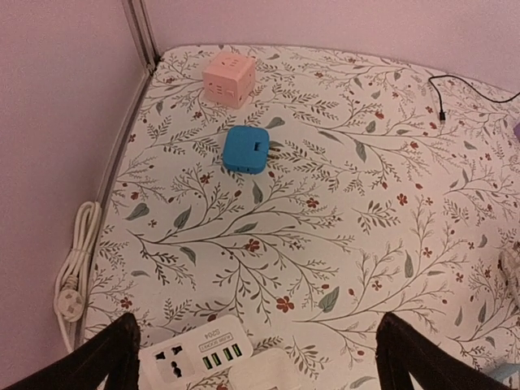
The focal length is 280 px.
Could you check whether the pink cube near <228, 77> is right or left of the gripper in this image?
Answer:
Left
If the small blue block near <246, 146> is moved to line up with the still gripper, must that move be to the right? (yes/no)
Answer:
Yes
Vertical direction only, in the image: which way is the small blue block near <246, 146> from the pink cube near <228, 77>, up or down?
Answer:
Down
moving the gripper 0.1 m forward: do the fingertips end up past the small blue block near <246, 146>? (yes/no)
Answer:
No
